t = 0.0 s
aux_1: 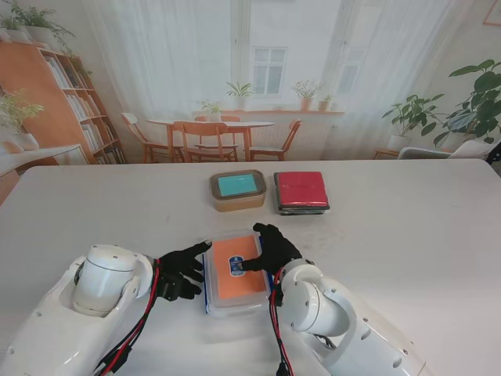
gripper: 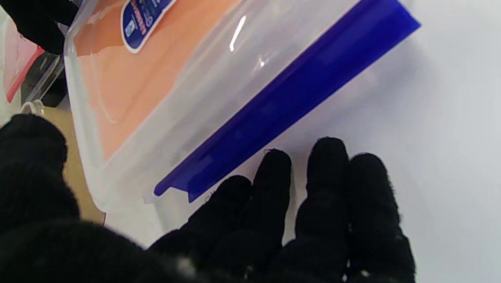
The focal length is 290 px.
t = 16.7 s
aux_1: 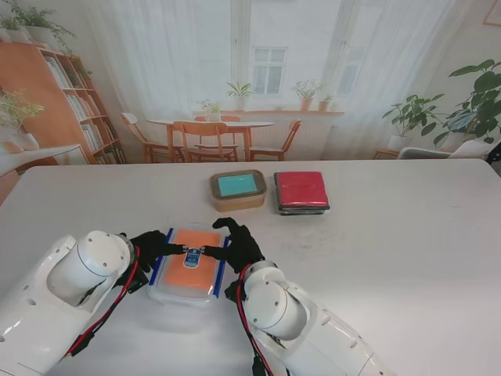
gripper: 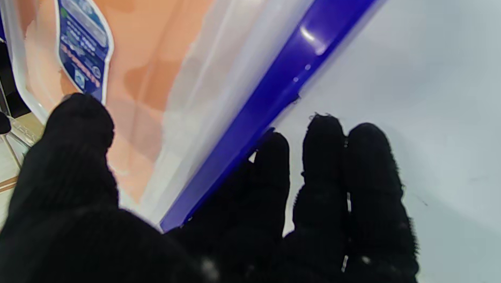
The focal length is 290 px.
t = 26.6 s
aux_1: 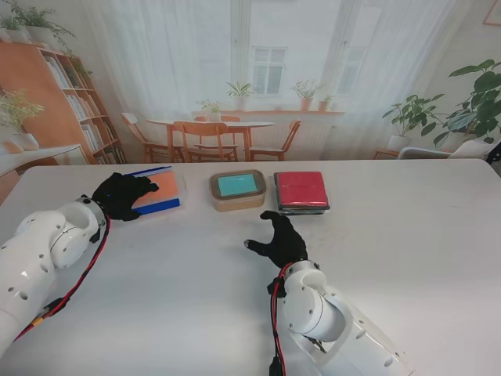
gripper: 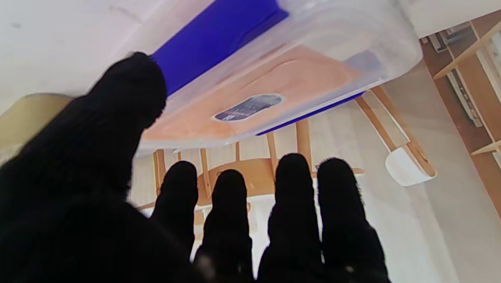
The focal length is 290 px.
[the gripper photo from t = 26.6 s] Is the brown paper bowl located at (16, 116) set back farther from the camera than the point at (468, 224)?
no

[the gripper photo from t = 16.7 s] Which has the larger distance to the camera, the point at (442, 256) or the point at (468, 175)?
point at (442, 256)

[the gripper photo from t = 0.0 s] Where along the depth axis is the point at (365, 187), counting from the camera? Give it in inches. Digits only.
4.3

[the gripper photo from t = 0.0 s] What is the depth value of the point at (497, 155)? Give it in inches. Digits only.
4.9

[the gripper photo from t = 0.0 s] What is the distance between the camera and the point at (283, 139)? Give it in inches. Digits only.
7.1

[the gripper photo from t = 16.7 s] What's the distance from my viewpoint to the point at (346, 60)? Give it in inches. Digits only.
5.7

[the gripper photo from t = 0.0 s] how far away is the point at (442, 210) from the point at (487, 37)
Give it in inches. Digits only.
2.9

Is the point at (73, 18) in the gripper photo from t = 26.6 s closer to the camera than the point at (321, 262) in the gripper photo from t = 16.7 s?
no

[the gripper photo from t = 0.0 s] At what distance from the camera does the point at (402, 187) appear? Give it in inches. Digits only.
5.7

